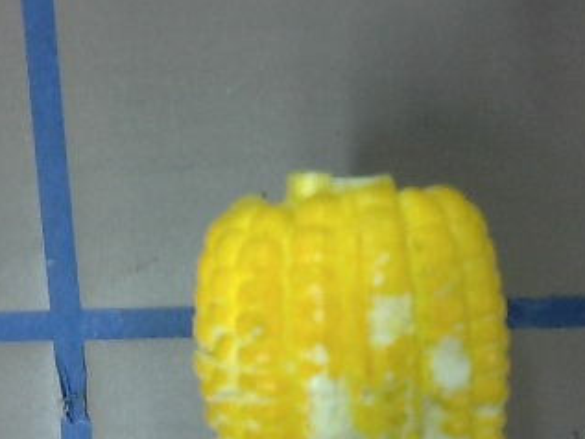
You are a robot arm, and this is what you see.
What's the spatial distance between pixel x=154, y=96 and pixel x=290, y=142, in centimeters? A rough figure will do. 4 cm
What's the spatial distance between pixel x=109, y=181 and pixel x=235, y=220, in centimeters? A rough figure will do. 14 cm
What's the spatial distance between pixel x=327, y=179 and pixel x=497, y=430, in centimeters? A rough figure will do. 5 cm
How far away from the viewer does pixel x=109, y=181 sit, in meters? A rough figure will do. 0.27 m
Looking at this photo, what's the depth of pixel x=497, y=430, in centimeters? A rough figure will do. 13 cm
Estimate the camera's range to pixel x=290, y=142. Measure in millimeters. 261 mm
